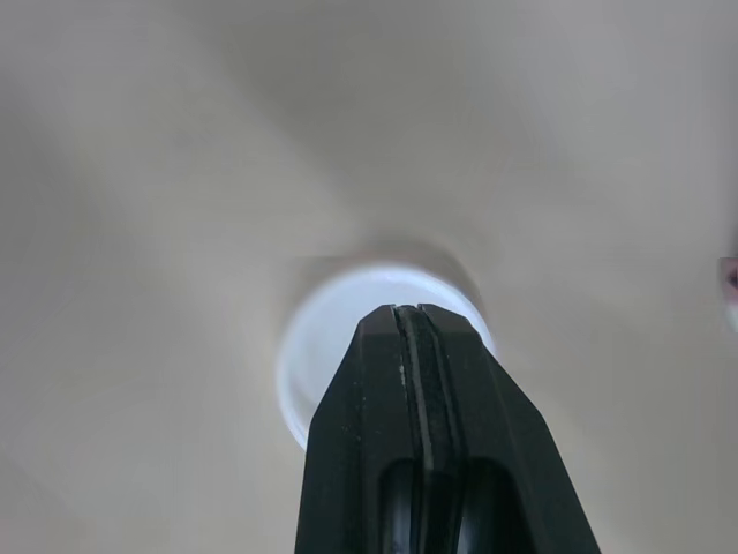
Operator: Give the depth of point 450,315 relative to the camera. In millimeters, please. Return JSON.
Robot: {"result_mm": 81}
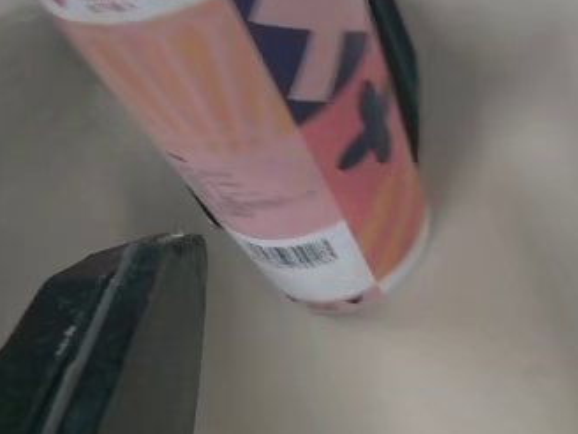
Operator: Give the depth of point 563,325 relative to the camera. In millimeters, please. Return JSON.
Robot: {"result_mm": 198}
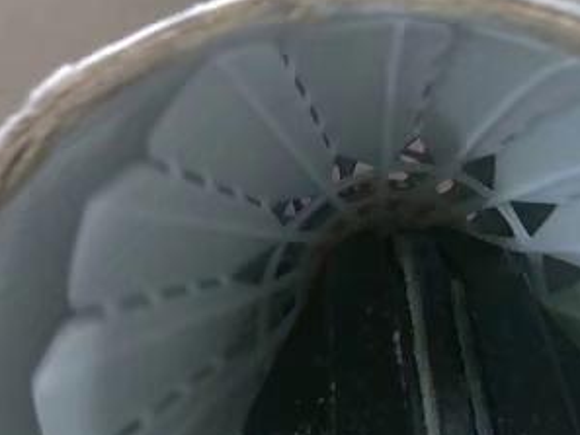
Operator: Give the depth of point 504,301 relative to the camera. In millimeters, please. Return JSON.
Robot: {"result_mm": 68}
